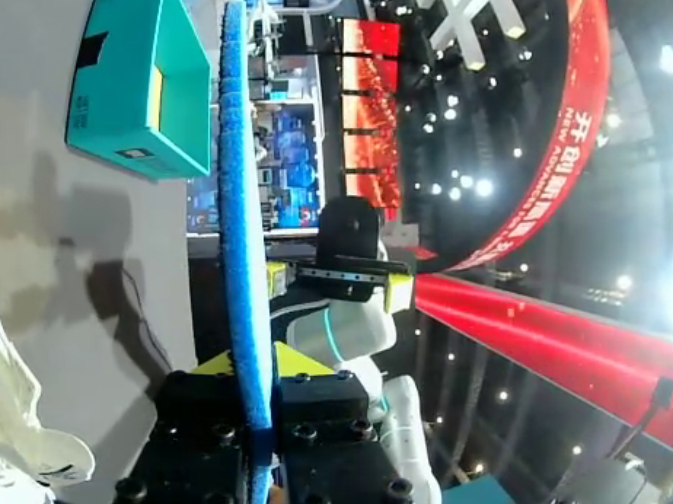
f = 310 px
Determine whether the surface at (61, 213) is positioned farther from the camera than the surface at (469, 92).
no
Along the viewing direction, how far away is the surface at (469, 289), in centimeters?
482 centimeters
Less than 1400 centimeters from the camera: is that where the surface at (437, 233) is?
yes
